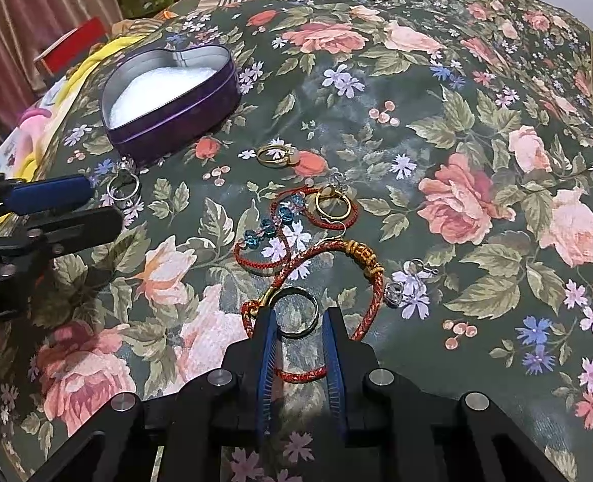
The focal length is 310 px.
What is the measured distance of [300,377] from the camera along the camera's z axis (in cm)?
11.9

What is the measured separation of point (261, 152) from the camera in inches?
7.29

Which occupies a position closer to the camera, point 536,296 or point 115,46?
point 536,296

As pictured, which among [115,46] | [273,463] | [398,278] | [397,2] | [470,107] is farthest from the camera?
[397,2]

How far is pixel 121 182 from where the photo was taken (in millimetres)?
174

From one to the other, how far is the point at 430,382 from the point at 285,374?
0.190ft

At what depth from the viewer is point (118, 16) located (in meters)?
1.196

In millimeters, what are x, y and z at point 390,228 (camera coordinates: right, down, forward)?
(47, -6, 154)

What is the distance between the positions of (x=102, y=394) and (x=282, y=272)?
0.338 feet

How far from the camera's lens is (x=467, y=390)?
93 mm

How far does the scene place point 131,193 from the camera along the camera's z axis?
16.9 centimetres

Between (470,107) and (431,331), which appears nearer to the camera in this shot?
(431,331)

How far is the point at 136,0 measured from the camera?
112.0 cm

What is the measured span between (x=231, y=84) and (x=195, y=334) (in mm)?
155

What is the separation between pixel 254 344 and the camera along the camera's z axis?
0.093 m

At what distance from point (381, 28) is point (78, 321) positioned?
30.2 cm

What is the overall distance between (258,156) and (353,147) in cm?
5.7

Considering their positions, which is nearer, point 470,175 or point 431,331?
point 431,331

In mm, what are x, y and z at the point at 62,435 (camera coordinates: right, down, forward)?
(-110, 92, 95)

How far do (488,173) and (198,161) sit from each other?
0.572 feet

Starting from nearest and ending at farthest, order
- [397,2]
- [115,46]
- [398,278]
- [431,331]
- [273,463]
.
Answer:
1. [273,463]
2. [431,331]
3. [398,278]
4. [115,46]
5. [397,2]

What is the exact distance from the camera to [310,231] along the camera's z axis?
0.501ft

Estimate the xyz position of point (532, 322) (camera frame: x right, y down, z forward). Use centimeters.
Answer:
(9.5, 3.3, 9.7)
